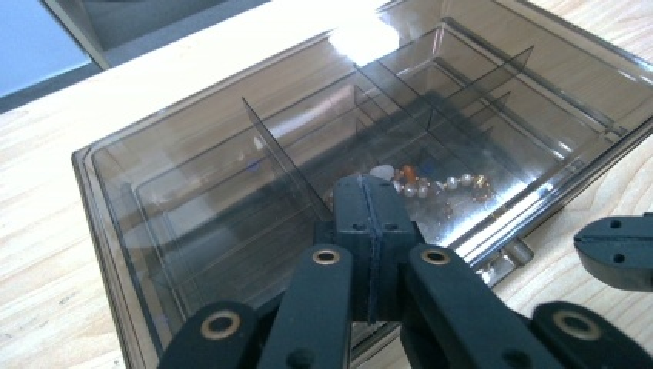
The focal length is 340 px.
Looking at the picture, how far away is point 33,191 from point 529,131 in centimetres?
36.1

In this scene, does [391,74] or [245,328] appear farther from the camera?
[391,74]

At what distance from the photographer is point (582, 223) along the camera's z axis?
0.716ft

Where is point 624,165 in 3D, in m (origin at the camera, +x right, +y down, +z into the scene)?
(0.213, -0.014, 0.237)

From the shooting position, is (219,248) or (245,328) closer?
(245,328)

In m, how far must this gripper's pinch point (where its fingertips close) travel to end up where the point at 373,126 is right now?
0.153

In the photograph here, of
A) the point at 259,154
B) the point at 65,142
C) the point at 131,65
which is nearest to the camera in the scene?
the point at 259,154

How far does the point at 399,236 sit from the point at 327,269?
0.022 m

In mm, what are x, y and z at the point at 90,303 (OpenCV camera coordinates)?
(-151, 76, 211)

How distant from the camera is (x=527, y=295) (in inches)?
7.81

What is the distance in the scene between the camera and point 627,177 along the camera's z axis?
233 millimetres

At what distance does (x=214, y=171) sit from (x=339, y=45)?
0.104 metres

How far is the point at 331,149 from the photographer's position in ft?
0.807

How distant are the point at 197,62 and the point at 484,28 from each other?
9.84 inches

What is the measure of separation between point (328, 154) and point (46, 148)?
0.783 feet

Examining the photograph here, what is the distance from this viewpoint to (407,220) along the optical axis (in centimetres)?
8.6

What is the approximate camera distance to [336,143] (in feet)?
0.810

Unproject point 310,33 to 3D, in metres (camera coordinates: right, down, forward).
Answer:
(-0.016, -0.149, 0.328)

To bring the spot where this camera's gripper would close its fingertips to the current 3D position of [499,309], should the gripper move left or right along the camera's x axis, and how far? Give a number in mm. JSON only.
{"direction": "right", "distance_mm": 19}

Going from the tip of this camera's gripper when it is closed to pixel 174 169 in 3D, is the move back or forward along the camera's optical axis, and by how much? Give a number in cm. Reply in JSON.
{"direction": "forward", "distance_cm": 6.6}

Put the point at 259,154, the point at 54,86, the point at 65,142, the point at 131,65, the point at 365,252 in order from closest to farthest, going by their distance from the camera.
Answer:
the point at 365,252 < the point at 259,154 < the point at 65,142 < the point at 131,65 < the point at 54,86

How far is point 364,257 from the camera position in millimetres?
82

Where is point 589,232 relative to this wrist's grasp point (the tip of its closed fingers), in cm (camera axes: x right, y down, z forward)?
(8.1, 0.9, 0.1)

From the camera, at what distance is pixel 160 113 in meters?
0.153

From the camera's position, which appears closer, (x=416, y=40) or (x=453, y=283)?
(x=453, y=283)

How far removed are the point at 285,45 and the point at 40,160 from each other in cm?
23.1

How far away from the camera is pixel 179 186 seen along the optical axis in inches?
7.58
